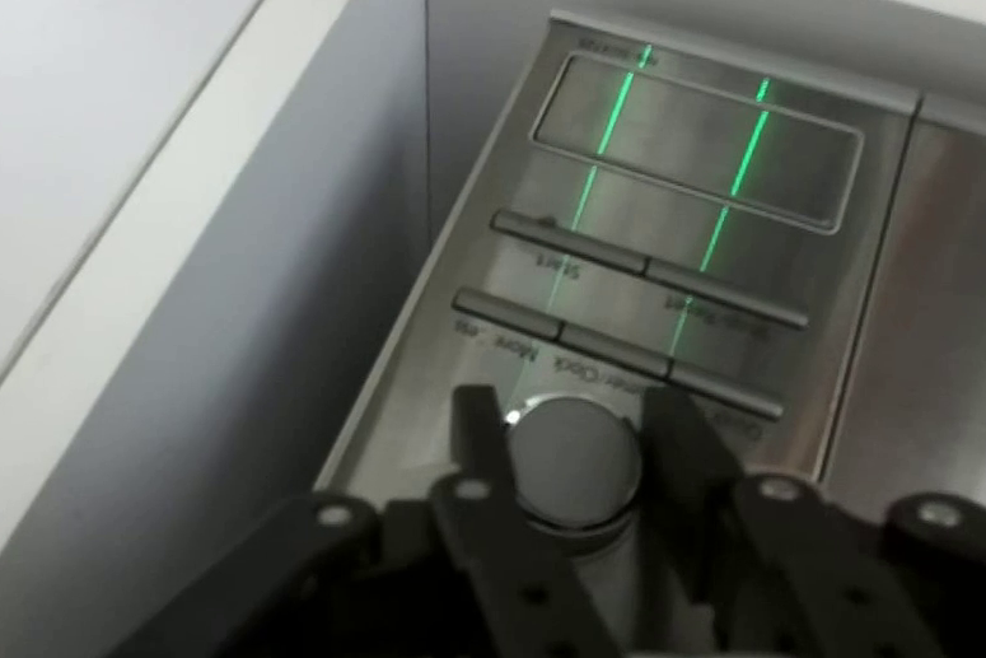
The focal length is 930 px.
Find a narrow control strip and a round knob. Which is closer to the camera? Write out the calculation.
Narrow control strip: at (510, 223), depth ≈ 20.9 cm
Round knob: at (573, 443), depth ≈ 17.0 cm
Compare the depths: 17.0 < 20.9
Closer: round knob
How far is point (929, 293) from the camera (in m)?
0.197
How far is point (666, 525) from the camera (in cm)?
15.3
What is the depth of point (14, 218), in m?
0.202
